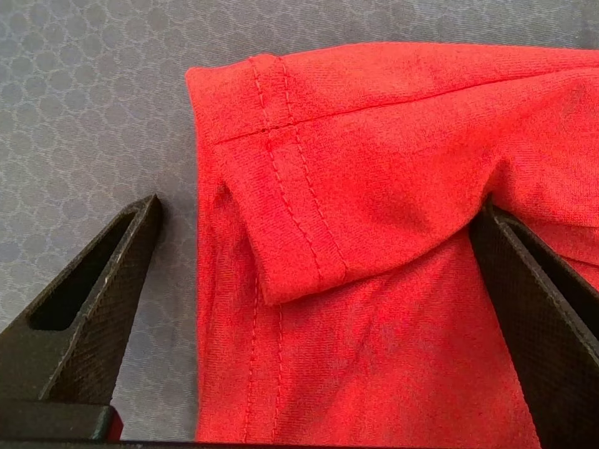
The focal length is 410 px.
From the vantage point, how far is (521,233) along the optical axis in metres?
0.098

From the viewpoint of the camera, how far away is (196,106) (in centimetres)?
9.7

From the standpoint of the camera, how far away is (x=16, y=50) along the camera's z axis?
11.3 cm

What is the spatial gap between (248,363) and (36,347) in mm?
54

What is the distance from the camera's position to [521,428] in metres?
0.110

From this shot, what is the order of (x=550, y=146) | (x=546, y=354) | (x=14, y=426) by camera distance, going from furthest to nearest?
(x=550, y=146), (x=546, y=354), (x=14, y=426)

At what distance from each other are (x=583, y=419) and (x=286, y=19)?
0.116 metres

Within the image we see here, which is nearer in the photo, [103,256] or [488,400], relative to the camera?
[103,256]

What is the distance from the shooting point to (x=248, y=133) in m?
0.097

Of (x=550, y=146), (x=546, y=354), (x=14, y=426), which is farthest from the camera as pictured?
(x=550, y=146)

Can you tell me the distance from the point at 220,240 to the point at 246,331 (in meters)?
0.025

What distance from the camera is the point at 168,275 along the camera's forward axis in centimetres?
11.6

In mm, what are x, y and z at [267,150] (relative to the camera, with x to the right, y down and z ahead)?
(-8, -18, 97)

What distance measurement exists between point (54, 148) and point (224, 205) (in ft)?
0.183

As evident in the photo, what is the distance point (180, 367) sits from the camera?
117mm

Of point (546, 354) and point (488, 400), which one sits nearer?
point (546, 354)

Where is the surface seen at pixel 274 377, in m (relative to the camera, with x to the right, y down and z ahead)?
(-0.007, 0.040, 0.106)

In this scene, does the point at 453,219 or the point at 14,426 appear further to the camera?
the point at 453,219

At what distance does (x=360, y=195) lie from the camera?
98mm

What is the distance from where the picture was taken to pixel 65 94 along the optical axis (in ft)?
0.370

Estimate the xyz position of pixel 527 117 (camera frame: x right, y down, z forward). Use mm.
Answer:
(56, -27, 102)

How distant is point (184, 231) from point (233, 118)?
3.7 centimetres

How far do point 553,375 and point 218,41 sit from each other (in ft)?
0.377
